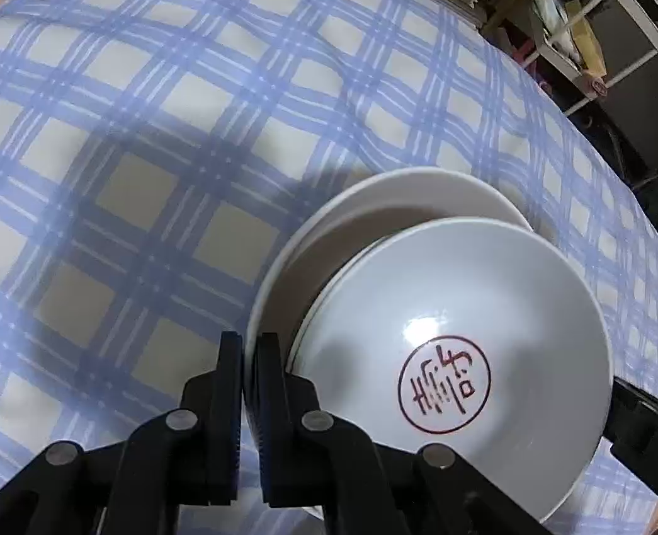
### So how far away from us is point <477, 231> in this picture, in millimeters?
That's 135 mm.

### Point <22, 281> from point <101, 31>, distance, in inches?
Estimated: 5.8 in.

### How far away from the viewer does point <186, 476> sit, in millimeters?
65 mm or so.

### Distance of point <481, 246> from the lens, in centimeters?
The camera is 14.0 cm from point <481, 246>.

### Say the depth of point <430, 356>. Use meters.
Approximately 0.157 m.

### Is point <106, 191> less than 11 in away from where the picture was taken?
yes

